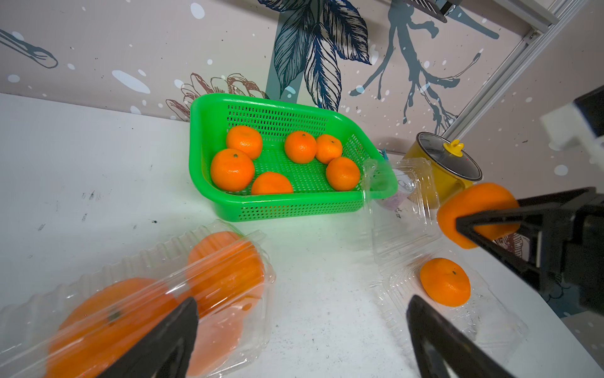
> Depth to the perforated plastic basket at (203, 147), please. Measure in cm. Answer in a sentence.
The range from the camera to the perforated plastic basket at (203, 147) is 32.6 centimeters.
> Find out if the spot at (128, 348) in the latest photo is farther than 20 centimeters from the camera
no
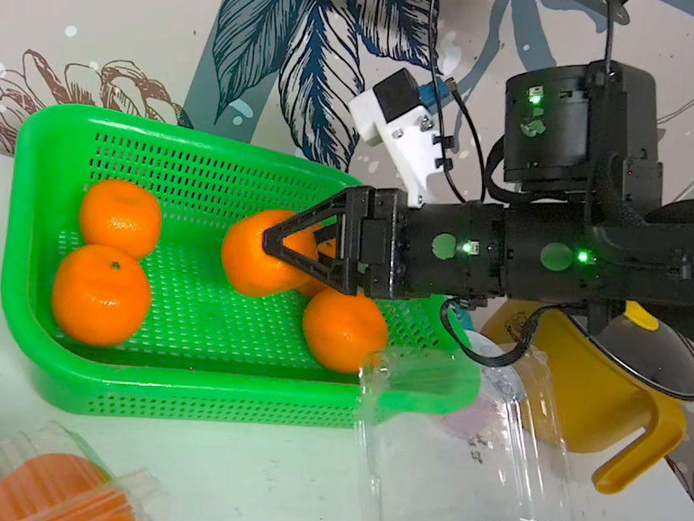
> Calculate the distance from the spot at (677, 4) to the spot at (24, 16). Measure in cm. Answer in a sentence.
distance from the spot at (677, 4) to the spot at (24, 16) is roughly 64.9 centimeters
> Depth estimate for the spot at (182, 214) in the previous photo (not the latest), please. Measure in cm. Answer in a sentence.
From the lens, the spot at (182, 214) in the previous photo (not the latest) is about 34.1 centimeters away.
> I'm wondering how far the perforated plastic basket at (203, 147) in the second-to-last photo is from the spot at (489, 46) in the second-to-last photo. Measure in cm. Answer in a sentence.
The distance separating the spot at (489, 46) in the second-to-last photo and the perforated plastic basket at (203, 147) in the second-to-last photo is roughly 76.1 centimeters.
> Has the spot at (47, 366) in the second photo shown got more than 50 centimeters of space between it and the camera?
no
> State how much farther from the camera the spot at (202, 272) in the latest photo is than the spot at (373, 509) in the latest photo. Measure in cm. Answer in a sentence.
Seen from the camera, the spot at (202, 272) in the latest photo lies further off than the spot at (373, 509) in the latest photo by about 7.2 centimeters.
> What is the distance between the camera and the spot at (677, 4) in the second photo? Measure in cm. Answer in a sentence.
In camera coordinates, the spot at (677, 4) in the second photo has a depth of 65.8 centimeters.
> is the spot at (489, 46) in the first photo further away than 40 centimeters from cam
yes
